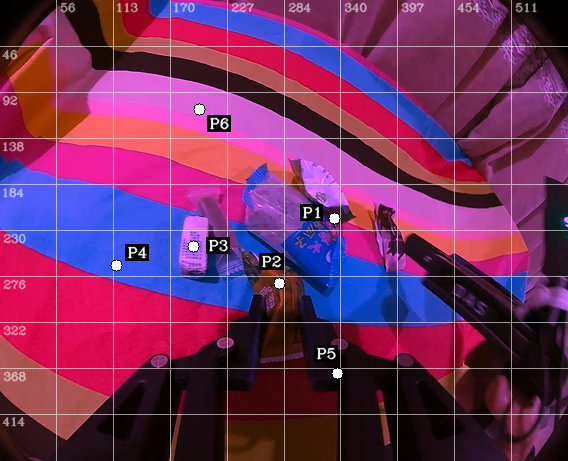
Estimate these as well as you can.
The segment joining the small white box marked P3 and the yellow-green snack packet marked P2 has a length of 2in.
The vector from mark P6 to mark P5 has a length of 10in.
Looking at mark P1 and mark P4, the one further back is mark P1.
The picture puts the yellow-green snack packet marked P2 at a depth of 4in.
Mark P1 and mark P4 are 6in apart.
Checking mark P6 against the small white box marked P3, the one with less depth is the small white box marked P3.
